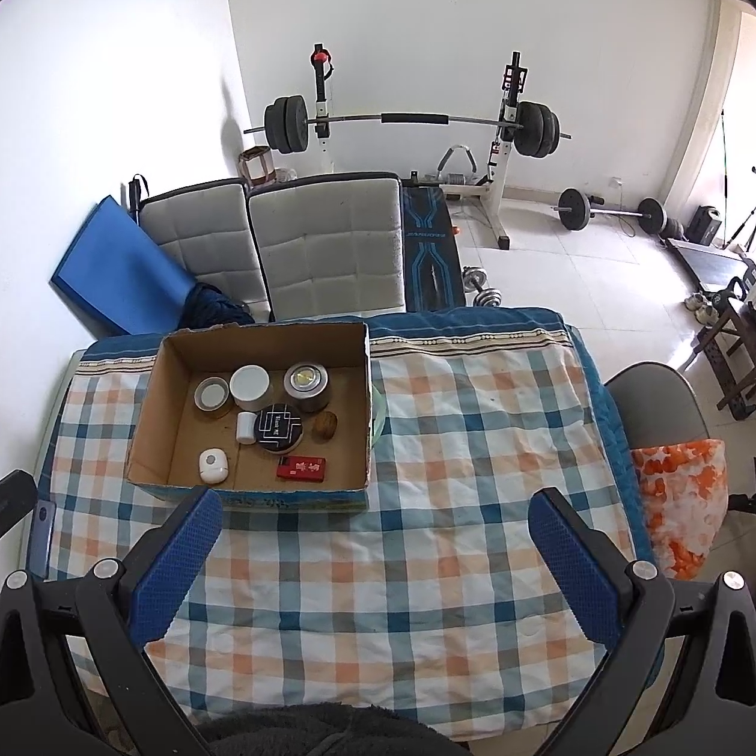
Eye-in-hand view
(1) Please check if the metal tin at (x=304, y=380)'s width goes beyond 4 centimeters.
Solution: Yes
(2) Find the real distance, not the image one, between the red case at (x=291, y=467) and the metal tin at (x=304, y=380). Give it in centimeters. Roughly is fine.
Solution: 13 centimeters
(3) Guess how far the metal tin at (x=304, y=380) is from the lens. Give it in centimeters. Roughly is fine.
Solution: 53 centimeters
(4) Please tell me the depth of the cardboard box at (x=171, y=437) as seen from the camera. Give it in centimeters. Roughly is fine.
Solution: 52 centimeters
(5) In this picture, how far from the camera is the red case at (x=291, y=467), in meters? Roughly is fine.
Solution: 0.50 meters
